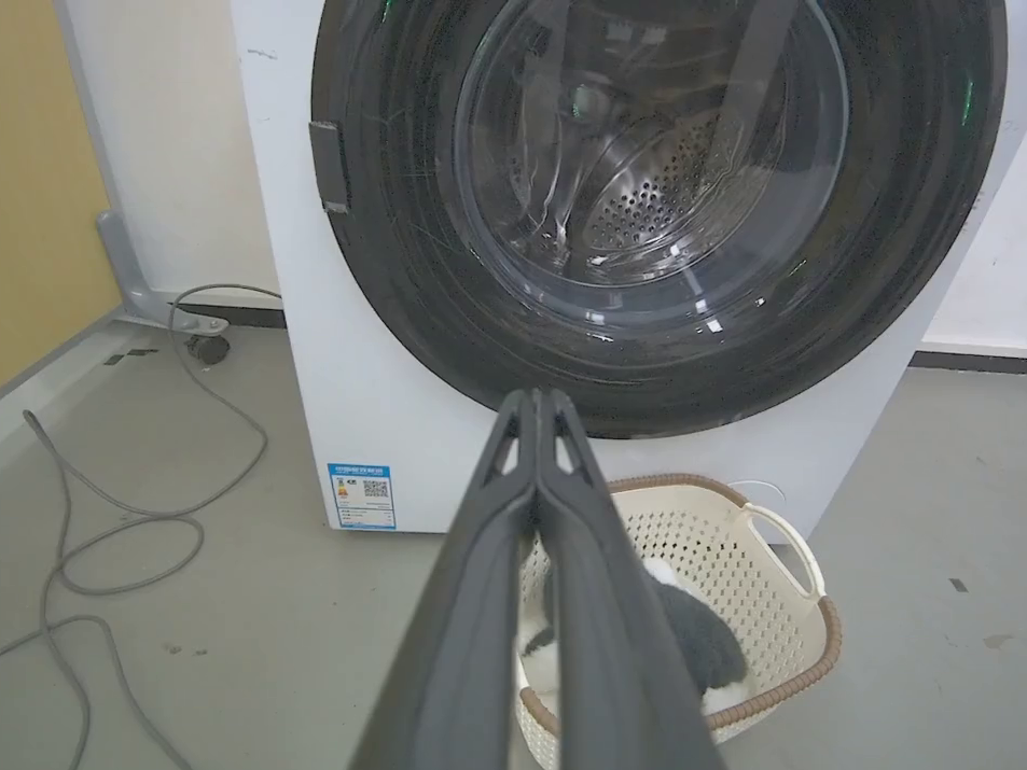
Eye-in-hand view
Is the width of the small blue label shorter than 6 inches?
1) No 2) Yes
2
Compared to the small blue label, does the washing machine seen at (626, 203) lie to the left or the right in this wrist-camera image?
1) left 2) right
2
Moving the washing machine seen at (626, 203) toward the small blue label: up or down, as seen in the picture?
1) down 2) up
1
